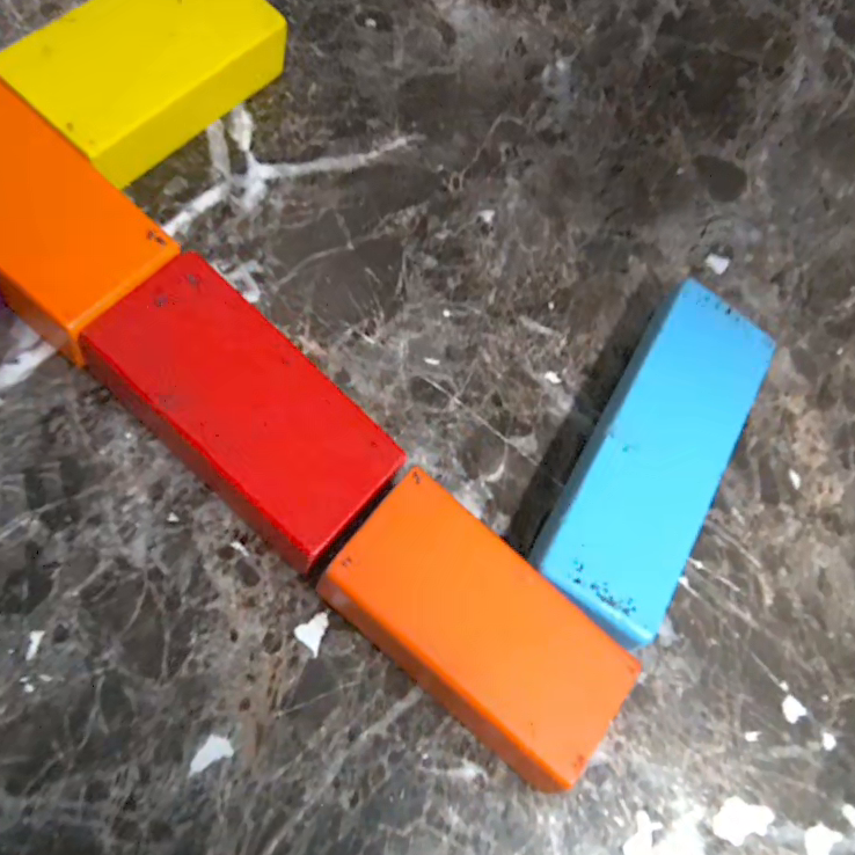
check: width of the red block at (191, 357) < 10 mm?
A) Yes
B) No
B
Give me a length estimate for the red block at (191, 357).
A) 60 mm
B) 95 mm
A
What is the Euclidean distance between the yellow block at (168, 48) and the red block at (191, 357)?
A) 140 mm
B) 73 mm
B
